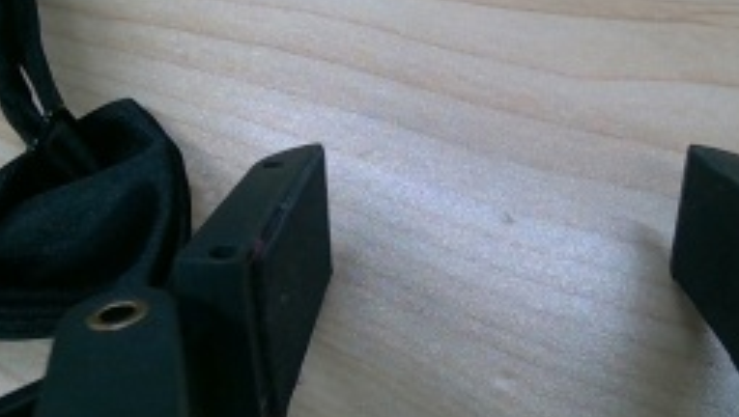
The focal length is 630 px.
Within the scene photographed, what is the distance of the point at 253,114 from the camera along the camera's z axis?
127mm

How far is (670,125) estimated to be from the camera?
116mm

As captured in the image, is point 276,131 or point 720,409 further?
point 276,131

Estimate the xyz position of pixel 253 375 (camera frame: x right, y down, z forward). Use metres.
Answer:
(-0.012, 0.018, 0.070)

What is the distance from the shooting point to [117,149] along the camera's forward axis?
12.2 cm

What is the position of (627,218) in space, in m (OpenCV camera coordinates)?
(0.046, 0.002, 0.109)

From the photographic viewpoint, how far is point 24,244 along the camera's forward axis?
11.2cm

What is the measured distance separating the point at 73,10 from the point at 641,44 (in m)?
0.123

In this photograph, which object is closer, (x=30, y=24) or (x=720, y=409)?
(x=720, y=409)

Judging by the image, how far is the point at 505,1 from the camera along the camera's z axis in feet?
0.436

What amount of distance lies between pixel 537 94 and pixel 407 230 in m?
0.039

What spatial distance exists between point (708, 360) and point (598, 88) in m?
0.055

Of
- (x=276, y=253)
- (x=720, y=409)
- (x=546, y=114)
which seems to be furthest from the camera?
(x=546, y=114)

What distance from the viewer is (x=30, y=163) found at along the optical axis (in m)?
0.117

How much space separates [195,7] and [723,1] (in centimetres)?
11.6

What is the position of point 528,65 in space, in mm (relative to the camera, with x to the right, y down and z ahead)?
(33, -29, 125)

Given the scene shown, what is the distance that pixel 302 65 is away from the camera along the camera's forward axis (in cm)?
13.1

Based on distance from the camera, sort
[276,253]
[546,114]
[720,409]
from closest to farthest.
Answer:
[276,253] → [720,409] → [546,114]

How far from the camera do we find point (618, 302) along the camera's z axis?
0.103 metres

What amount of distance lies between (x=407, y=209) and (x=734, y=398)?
62mm

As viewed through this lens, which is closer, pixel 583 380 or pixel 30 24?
pixel 583 380

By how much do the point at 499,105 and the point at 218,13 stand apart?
2.54 inches

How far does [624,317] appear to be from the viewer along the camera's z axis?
102 mm
